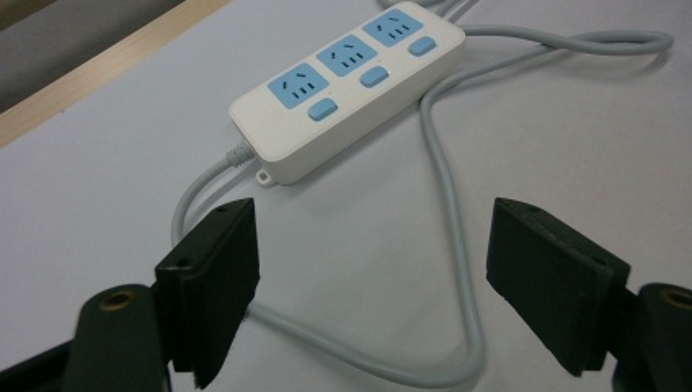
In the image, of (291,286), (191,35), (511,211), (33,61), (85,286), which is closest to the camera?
(511,211)

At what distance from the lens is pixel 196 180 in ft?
0.773

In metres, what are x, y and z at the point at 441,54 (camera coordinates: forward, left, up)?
(0.241, -0.065, 0.097)

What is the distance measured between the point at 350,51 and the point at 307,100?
0.172 ft

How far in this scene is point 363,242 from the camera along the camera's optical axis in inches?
8.41

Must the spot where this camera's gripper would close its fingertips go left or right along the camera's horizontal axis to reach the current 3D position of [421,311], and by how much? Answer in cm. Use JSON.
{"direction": "right", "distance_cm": 3.1}

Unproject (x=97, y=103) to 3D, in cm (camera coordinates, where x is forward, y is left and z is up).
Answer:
(32.4, 23.0, 8.5)

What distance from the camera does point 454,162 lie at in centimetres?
23.1

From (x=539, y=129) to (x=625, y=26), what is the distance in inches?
4.83

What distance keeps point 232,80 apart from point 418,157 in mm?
180

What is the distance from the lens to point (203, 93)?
305mm

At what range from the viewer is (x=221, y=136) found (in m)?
0.276

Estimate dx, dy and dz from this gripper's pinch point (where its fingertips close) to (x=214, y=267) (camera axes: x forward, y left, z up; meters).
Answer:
(-0.041, 0.037, -0.007)

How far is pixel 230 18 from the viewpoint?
1.175 ft

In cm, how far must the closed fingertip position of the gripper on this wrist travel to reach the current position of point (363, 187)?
12.1

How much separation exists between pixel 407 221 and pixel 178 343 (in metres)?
0.162

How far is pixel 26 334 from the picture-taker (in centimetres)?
21.9

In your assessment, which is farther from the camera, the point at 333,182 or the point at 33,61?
the point at 33,61

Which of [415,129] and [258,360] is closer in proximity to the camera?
[258,360]

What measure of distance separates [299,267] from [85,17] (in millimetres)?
2249

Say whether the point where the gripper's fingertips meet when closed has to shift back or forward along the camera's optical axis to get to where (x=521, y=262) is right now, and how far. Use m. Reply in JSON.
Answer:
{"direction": "back", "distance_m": 0.026}

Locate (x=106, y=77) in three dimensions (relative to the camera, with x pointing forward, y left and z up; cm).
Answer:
(37.6, 25.6, 12.7)

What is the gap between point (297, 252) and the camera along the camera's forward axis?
0.217m

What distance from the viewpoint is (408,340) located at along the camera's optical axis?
0.597 feet

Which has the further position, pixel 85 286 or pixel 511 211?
pixel 85 286

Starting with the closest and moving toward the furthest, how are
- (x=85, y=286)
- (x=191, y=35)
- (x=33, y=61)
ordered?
(x=85, y=286)
(x=191, y=35)
(x=33, y=61)

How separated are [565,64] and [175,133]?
0.304 m
